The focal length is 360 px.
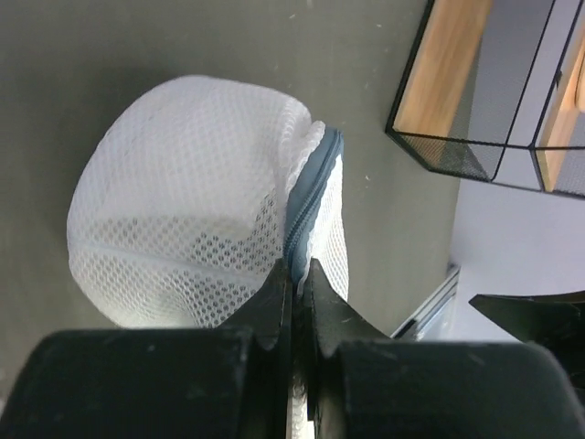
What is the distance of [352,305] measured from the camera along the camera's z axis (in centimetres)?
49.4

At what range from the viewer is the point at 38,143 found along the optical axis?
0.613ft

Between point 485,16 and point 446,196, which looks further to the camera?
point 446,196

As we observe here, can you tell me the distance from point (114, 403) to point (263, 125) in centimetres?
14.3

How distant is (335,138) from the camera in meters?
0.142

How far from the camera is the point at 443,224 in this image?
68.0 cm

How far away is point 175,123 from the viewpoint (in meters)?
0.167

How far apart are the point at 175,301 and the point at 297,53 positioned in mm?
235

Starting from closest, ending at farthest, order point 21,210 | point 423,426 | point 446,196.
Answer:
point 423,426 < point 21,210 < point 446,196

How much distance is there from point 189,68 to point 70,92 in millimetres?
75

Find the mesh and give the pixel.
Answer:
(184, 192)

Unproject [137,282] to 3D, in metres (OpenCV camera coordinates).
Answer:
(-0.071, 0.027, 0.157)

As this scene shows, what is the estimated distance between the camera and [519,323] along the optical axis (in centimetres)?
32.3

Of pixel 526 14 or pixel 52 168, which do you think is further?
pixel 526 14

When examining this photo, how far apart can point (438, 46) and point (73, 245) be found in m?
0.464

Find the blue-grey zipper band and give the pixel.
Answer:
(313, 178)

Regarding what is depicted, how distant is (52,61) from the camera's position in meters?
0.182

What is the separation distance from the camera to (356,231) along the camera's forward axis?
0.450m

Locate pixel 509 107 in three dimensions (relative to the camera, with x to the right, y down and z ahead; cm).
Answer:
(30.9, -16.4, 51.4)
